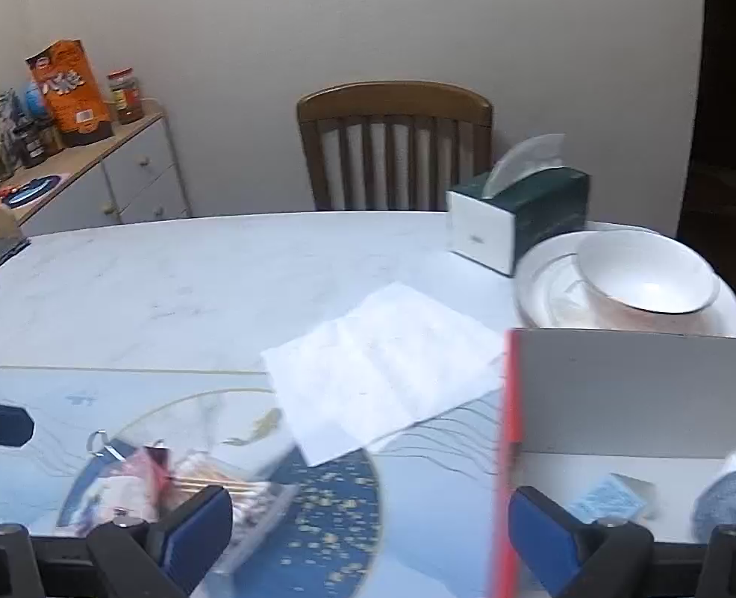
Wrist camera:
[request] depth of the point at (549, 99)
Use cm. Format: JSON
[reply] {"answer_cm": 118.1}
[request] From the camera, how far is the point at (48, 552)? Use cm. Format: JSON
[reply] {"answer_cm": 7.5}
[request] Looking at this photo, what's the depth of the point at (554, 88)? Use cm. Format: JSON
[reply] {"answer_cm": 116.3}
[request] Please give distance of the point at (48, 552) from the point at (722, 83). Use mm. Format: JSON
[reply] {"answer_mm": 3197}
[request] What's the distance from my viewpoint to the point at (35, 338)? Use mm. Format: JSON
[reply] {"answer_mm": 564}
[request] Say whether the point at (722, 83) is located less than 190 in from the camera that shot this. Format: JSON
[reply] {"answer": true}
